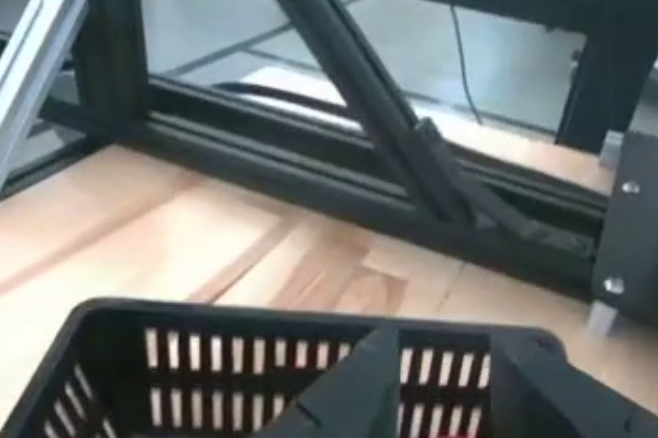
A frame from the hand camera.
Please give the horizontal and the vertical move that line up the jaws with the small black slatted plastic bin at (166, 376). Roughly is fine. 3 inches left and 2 inches down
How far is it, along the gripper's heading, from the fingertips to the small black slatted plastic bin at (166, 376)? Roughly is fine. 3 inches
